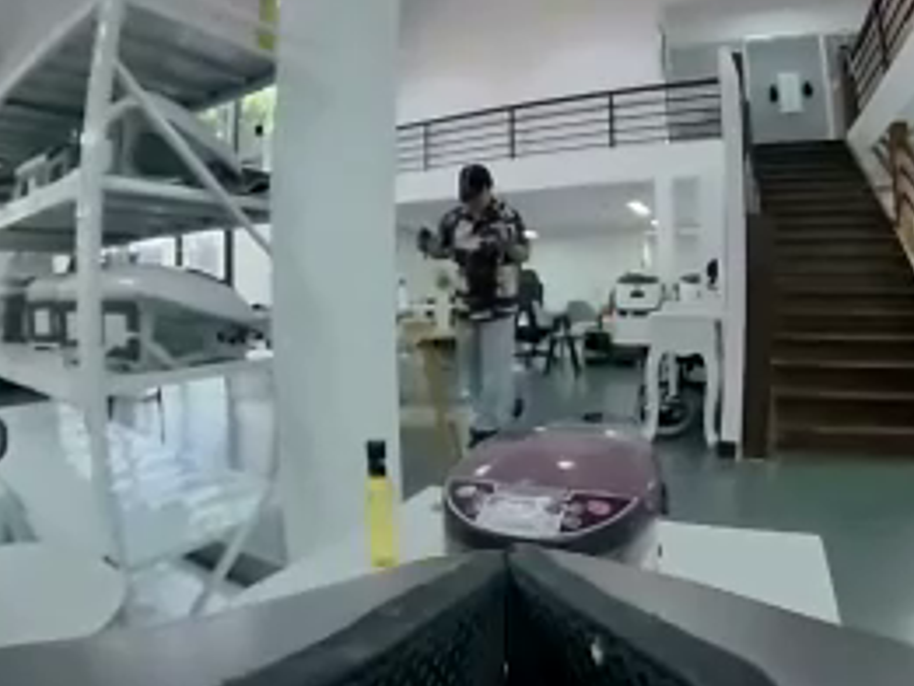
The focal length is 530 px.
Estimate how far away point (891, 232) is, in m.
4.015
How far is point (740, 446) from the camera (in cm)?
265.4
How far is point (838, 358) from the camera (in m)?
3.083
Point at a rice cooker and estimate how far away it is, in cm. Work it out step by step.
Pixel: (548, 488)
Edge pixels: (442, 488), (663, 488)
Apparent size = 663 - 442 = 221 px
Physical size ≈ 25.4 cm
Depth = focal length · physical size / apparent size = 530 · 25.4 / 221 = 60.9 cm
